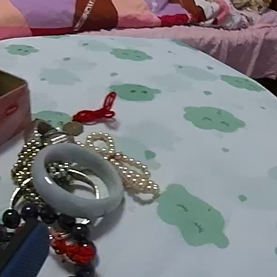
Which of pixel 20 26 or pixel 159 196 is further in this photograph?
pixel 20 26

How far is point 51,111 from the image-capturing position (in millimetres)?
318

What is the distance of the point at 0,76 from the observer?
0.976ft

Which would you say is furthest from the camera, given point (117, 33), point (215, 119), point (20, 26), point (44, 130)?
point (117, 33)

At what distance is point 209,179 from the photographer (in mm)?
242

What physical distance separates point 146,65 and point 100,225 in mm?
285

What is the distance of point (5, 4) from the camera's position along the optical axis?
876mm

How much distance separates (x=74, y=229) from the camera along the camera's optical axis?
18.1 cm

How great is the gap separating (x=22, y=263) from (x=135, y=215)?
0.128 meters

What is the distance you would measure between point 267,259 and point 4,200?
0.205m

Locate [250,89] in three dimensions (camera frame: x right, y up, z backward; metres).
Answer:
(0.161, 0.071, -0.384)

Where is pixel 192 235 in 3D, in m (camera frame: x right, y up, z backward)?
(0.038, -0.069, -0.192)

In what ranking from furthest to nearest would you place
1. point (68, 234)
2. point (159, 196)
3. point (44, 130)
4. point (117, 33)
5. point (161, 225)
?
point (117, 33), point (44, 130), point (159, 196), point (161, 225), point (68, 234)

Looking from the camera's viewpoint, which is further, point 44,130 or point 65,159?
point 44,130

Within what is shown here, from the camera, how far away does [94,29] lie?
3.348 ft

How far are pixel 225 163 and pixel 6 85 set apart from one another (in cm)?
25.5

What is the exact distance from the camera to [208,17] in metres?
1.257

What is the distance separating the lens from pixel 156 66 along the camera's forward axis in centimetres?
42.4

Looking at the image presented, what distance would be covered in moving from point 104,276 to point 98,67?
0.316 metres

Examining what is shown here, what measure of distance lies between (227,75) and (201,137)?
0.576 feet

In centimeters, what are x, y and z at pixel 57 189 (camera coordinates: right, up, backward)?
(-5.5, -3.4, -18.3)

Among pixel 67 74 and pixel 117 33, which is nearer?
pixel 67 74

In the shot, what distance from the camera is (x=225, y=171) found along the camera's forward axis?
0.251m
